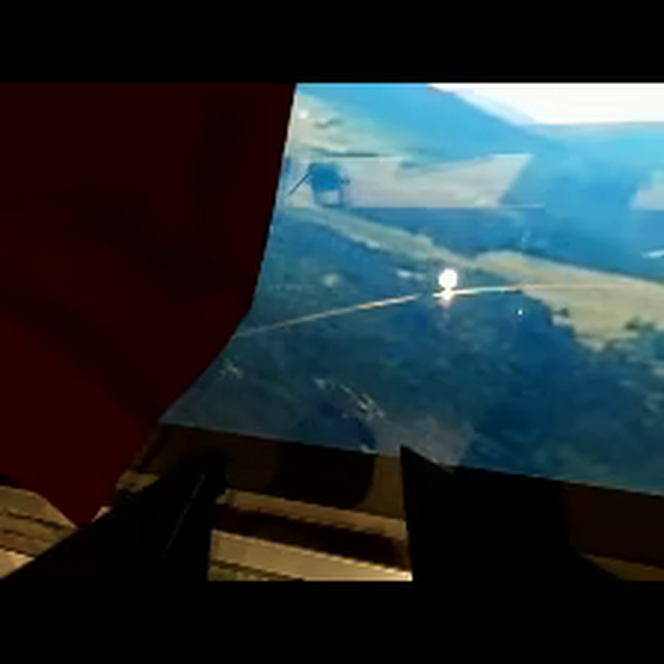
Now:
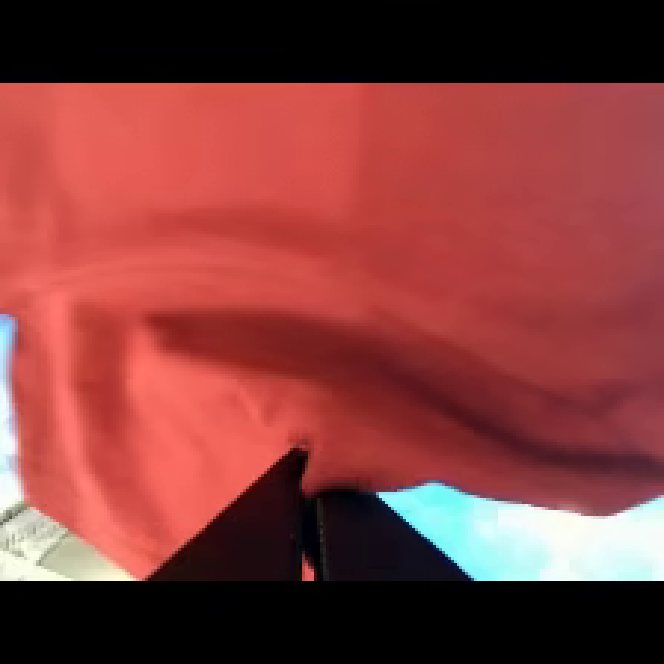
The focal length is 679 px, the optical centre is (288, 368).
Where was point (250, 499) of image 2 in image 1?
on the gripper
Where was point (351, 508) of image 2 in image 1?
on the gripper
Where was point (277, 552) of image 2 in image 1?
on the gripper
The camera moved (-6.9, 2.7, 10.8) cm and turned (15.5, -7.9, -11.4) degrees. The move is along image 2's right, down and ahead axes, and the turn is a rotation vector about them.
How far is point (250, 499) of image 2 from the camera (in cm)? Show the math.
Match in image 1: it moves with the camera, so can't triangulate
Depth by eye ~ 15.7 cm
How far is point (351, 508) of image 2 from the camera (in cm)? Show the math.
Match in image 1: it moves with the camera, so can't triangulate
Depth by eye ~ 15.1 cm
